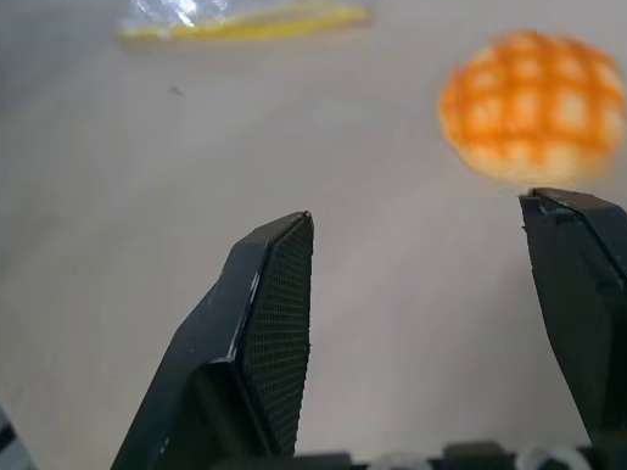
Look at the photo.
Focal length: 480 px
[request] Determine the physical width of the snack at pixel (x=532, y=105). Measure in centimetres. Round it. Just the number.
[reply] 9
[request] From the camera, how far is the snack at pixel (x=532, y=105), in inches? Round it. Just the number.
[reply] 9
